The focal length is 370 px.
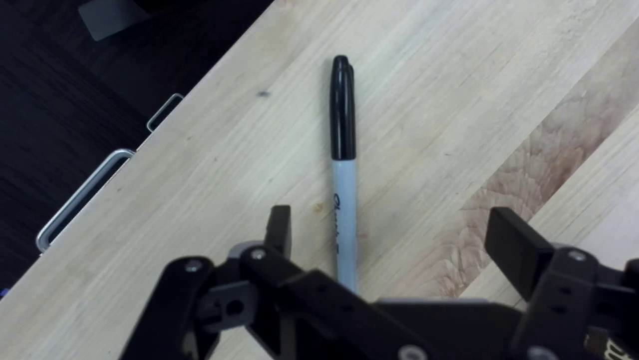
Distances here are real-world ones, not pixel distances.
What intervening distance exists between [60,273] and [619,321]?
0.752 ft

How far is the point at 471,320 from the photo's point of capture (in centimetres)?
9.0

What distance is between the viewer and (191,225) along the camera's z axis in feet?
0.613

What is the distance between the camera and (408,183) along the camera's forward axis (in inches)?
8.14

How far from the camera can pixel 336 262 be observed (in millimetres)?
206

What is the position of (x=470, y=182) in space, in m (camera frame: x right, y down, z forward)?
(0.087, 0.001, 0.215)

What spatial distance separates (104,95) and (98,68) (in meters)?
0.066

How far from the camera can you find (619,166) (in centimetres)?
23.5

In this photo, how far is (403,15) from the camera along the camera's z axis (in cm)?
18.7

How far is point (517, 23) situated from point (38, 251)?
119.7cm

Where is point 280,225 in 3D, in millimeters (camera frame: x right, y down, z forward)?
(-15, 16, 135)

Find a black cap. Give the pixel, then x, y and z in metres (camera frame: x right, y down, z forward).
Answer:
(343, 120), at (0.011, -0.030, 0.181)

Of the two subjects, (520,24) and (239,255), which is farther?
(520,24)

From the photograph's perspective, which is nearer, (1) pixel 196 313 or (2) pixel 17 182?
(1) pixel 196 313

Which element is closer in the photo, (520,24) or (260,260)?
(260,260)

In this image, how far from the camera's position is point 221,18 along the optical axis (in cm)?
94.5

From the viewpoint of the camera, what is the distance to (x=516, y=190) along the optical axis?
222 millimetres

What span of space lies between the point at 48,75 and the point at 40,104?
0.075 metres
